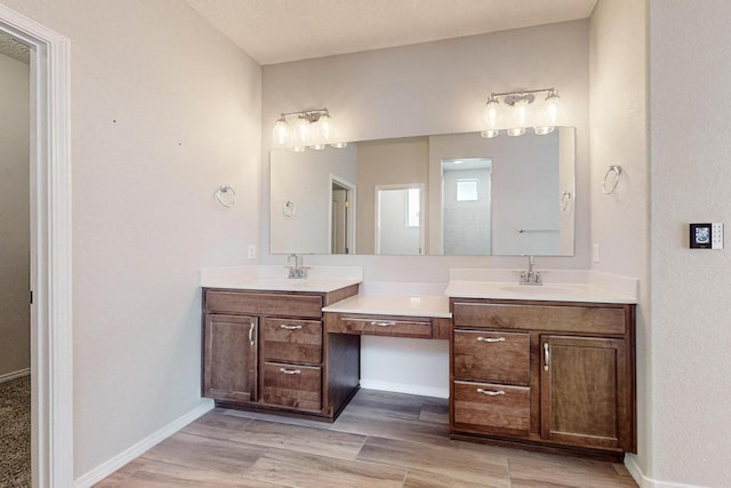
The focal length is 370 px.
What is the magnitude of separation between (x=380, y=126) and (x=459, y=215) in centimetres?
91

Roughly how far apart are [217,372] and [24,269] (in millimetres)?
2142

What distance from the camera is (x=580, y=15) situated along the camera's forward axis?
2.38 m

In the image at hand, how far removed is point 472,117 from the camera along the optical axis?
2.63 metres

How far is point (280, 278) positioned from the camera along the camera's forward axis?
2.96 m

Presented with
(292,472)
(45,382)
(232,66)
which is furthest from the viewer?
(232,66)

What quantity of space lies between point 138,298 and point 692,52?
2.93m

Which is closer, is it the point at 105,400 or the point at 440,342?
the point at 105,400

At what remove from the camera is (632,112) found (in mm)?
1823

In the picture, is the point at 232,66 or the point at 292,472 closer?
the point at 292,472

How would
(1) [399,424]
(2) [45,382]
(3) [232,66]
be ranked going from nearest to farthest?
(2) [45,382] < (1) [399,424] < (3) [232,66]

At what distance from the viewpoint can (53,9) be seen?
1572mm

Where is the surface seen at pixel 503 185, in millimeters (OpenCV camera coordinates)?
(960, -406, 2557)

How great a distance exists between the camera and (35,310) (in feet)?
5.11

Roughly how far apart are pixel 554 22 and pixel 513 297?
74.9 inches

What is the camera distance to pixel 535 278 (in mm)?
2428

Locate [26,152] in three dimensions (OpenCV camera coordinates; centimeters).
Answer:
(-288, -78, 312)

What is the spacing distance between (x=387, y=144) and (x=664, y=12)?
1667 millimetres

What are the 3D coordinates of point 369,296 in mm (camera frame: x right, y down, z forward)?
(30, 394, 2752)

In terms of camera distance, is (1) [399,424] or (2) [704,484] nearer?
(2) [704,484]

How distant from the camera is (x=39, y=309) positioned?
1.55m

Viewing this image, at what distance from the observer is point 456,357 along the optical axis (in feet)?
6.70

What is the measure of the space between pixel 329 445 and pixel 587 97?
271 centimetres
